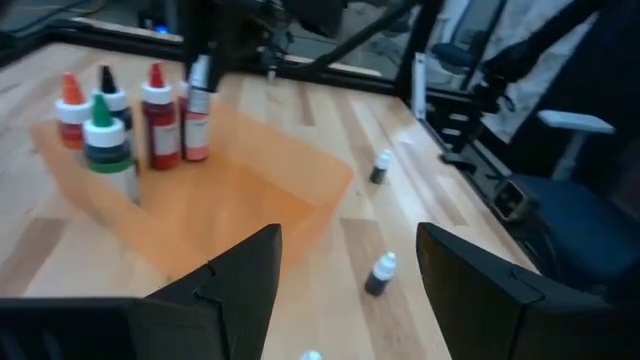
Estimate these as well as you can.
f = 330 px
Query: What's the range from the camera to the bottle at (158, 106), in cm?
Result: 33.9 cm
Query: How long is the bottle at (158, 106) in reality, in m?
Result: 0.117 m
